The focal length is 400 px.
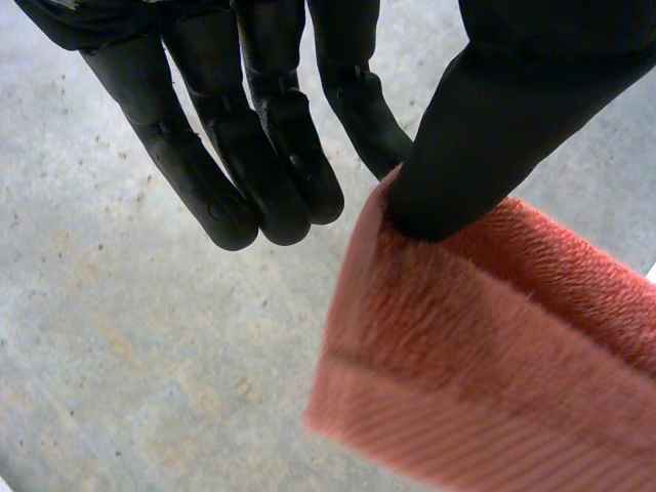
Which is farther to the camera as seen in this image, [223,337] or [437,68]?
[437,68]

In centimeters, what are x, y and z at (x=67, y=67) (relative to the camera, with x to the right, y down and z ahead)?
(-46.6, -32.5, 70.9)

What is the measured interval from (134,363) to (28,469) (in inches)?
7.67

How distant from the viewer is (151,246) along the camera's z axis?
0.670m

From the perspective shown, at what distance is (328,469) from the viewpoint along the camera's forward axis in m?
0.638

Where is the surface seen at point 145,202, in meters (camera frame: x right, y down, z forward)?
(-0.314, -0.080, 0.684)

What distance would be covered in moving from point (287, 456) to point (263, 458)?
0.037 meters

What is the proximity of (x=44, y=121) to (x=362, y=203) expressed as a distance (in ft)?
1.877

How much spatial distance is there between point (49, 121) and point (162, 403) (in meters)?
0.513

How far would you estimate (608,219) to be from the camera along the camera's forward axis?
856 mm

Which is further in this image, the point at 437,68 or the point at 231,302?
the point at 437,68

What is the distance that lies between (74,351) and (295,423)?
362 mm

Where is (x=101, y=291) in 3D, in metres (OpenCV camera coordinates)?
(-0.364, 0.068, 0.640)

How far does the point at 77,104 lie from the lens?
69.9 cm

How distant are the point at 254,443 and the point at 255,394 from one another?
7.4cm

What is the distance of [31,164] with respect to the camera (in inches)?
26.10

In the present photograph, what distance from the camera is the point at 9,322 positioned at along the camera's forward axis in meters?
0.607

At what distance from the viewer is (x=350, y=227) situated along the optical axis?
751mm

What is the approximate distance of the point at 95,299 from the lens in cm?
63.6

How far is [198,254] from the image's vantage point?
682 mm
